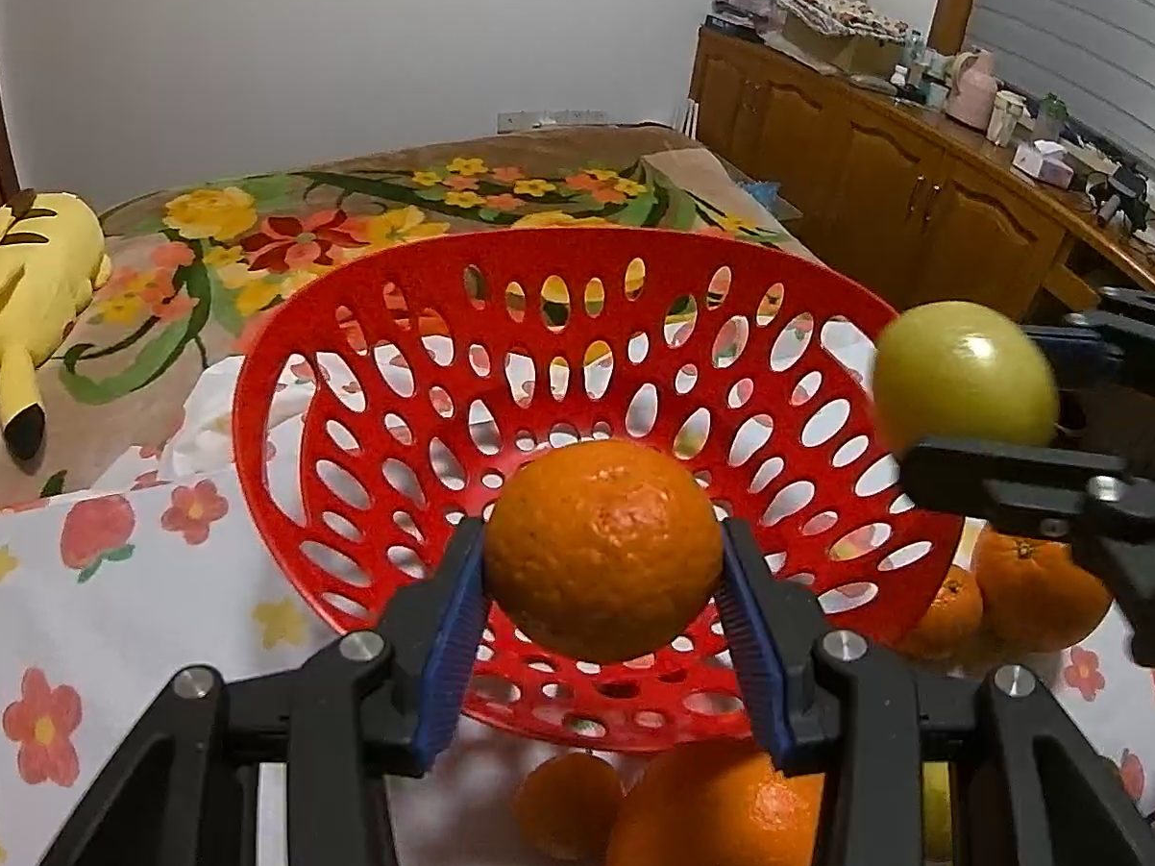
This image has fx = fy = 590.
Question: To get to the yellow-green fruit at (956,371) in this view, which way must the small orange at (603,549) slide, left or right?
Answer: right

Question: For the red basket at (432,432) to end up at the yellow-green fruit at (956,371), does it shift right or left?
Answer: right

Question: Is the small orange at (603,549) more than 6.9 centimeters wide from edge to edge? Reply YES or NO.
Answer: NO

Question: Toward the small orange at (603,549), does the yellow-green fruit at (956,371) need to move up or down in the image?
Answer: down

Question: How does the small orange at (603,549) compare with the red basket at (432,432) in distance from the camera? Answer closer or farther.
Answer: closer

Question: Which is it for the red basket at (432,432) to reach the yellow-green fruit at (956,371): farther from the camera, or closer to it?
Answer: closer

